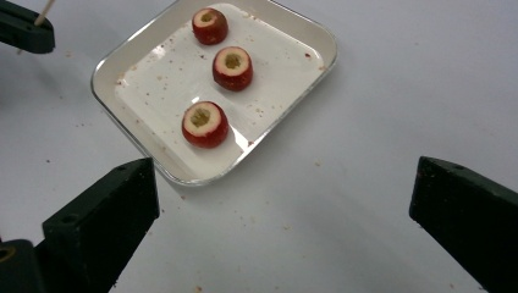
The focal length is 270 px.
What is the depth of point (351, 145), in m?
0.172
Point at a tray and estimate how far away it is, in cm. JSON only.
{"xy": [152, 78], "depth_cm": 21.8}
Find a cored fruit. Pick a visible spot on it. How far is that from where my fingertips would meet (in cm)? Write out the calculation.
Where the fingertips would meet: at (279, 161), depth ≈ 11.2 cm
Cored fruit: at (205, 122), depth ≈ 17.2 cm
Forward = object depth − fingertip depth = 17.2 − 11.2 = 6.0 cm
Right of the fingertips ≈ -4.3 cm
Down from the fingertips ≈ -2.2 cm
Total distance = √(forward² + right² + down²) = √(6.0² + (-4.3)² + (-2.2)²) = 7.7 cm
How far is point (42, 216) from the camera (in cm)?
18.4
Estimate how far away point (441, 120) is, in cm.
16.9
